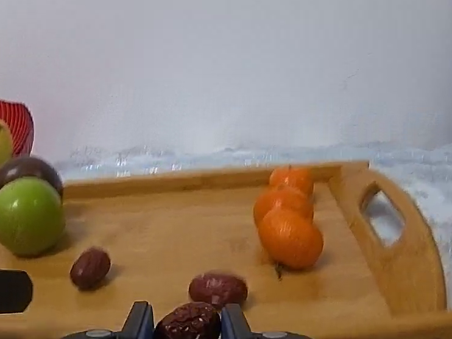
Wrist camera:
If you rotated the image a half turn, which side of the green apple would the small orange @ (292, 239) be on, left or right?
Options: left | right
left
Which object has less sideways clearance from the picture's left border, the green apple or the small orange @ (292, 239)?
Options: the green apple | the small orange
the green apple
